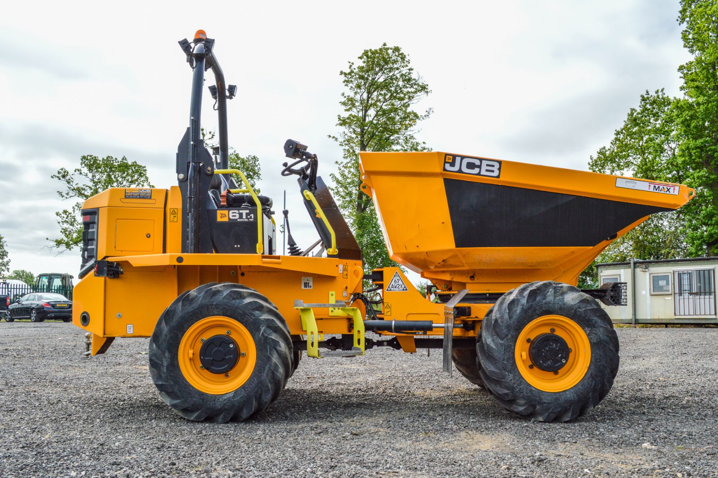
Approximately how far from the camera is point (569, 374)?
5309mm

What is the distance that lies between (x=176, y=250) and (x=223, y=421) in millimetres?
1783

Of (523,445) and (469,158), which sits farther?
(469,158)

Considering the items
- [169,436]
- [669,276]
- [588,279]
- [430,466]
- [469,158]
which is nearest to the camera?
[430,466]

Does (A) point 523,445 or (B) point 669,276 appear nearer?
(A) point 523,445

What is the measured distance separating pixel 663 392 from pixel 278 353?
4.79 m

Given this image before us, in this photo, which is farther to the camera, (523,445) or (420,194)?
(420,194)

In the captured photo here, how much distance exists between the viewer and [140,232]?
573 centimetres

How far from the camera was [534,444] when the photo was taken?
4.36 m

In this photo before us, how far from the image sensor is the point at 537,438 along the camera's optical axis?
4.57 metres

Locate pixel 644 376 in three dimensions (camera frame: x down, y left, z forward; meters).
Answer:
(1.98, -4.11, 8.16)

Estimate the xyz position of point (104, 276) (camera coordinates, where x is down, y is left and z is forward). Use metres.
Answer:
(0.37, 2.50, 5.57)

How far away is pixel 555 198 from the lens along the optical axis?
5652mm

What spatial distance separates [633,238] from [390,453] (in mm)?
27928

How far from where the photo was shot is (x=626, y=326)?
66.0 feet

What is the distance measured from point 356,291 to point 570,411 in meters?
2.40

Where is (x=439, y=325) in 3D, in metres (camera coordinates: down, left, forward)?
(0.87, -0.80, 5.68)

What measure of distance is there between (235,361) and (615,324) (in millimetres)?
18676

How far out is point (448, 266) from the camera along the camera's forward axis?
19.5ft

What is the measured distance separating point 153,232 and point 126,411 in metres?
1.81

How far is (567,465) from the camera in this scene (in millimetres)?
3834

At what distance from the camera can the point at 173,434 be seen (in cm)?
468

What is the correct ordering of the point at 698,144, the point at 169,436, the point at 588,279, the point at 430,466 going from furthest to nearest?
the point at 588,279, the point at 698,144, the point at 169,436, the point at 430,466
